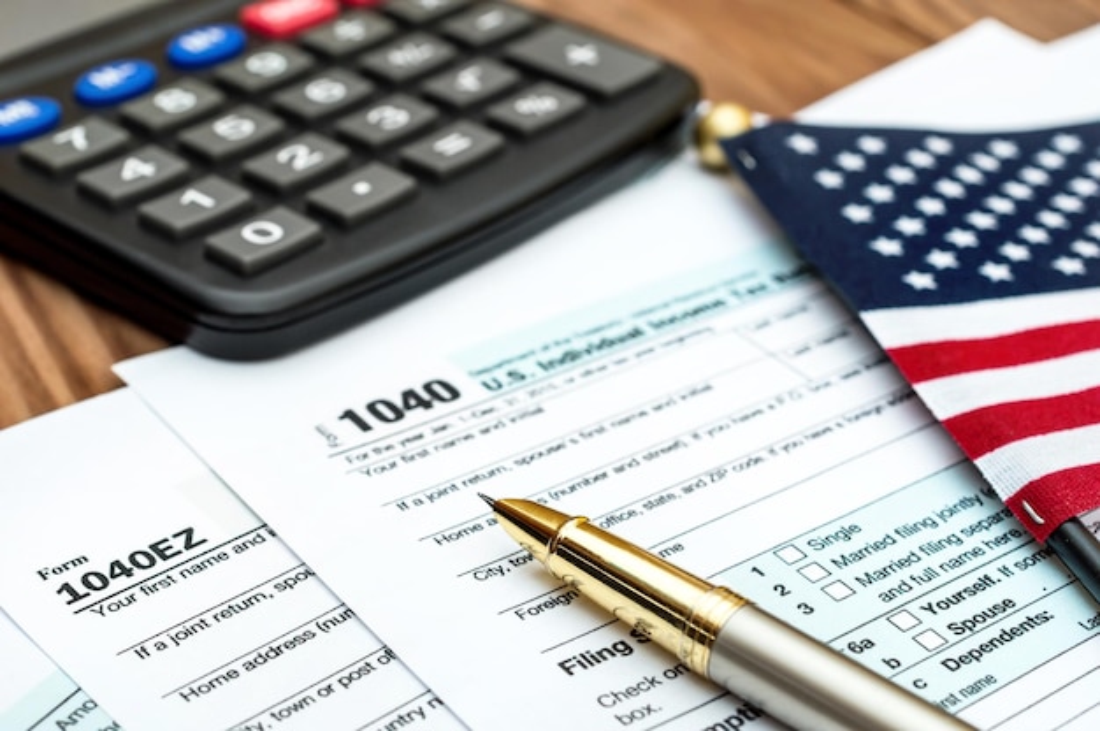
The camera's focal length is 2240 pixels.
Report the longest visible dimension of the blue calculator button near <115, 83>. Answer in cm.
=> about 1.3 cm
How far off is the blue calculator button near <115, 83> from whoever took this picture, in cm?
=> about 35.3 cm
